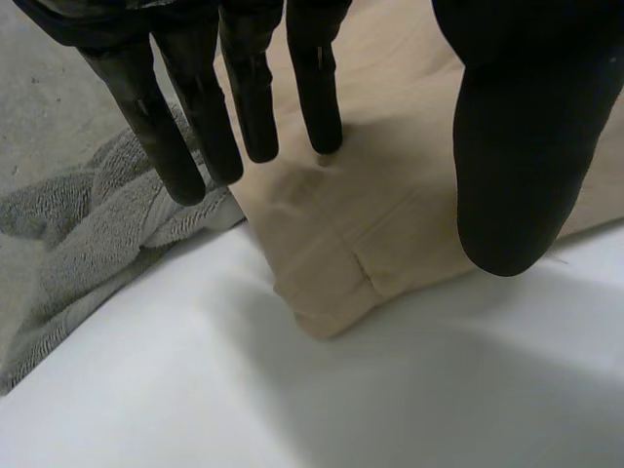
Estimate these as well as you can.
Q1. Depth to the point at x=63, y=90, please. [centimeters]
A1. approximately 46.9 centimetres

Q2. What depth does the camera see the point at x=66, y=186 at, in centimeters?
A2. approximately 30.8 centimetres

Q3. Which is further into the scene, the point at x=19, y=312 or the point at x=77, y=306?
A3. the point at x=19, y=312

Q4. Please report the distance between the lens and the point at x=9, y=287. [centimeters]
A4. approximately 46.1 centimetres

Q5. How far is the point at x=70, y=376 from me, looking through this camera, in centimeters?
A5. approximately 25.4 centimetres

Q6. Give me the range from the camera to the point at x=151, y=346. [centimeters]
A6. approximately 21.7 centimetres

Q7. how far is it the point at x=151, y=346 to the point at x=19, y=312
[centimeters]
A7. approximately 37.2 centimetres

